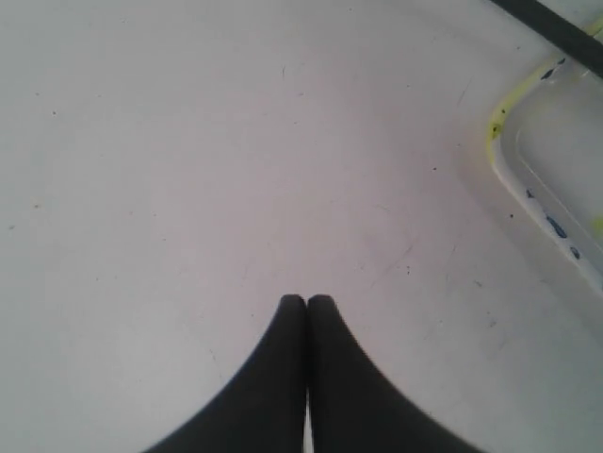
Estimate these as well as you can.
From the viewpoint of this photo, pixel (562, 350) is 22.7 centimetres away.
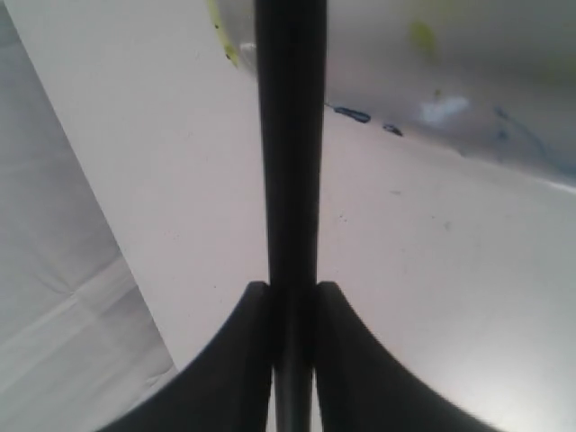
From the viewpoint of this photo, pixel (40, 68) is 37.4 centimetres away.
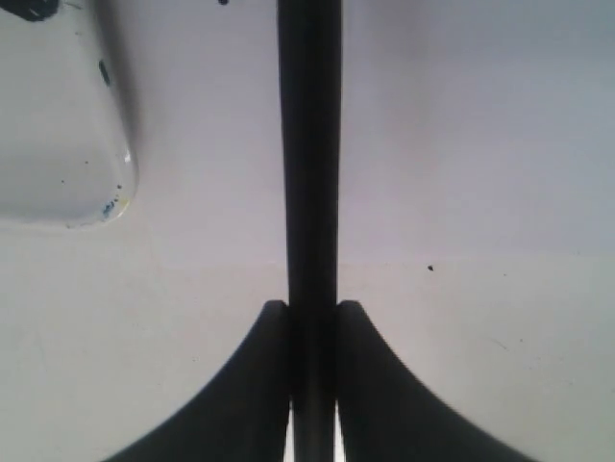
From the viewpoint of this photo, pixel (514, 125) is 12.8 centimetres away.
